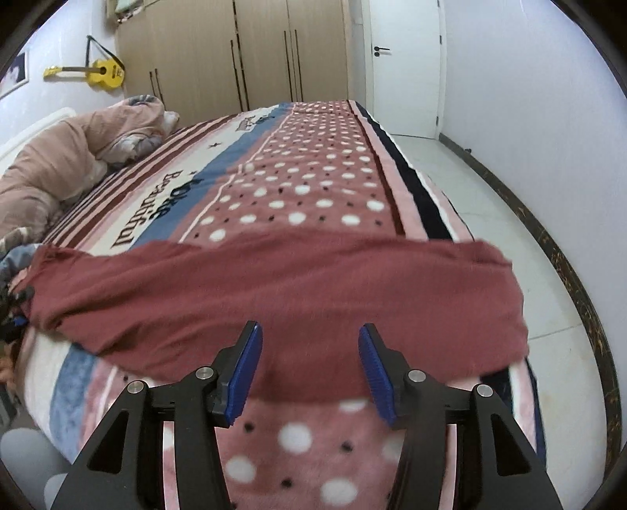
<question>Which is closer: the dark red pants at (274,297), the spot at pixel (289,350)? Use a full sentence.</question>
<answer>In this photo, of the dark red pants at (274,297) and the spot at pixel (289,350), the one closer to the camera is the spot at pixel (289,350).</answer>
<question>Estimate depth: the spot at pixel (137,350). No need to be exact. Use a full sentence.</question>
<answer>The estimated depth of the spot at pixel (137,350) from the camera is 6 inches.</answer>
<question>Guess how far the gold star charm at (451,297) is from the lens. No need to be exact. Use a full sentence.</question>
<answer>No gold star charm in view, so I can't say.</answer>
<question>Depth ordering question: the spot at pixel (388,238) in front of the spot at pixel (283,425) relative to the camera? Reply YES or NO.</question>
<answer>NO</answer>
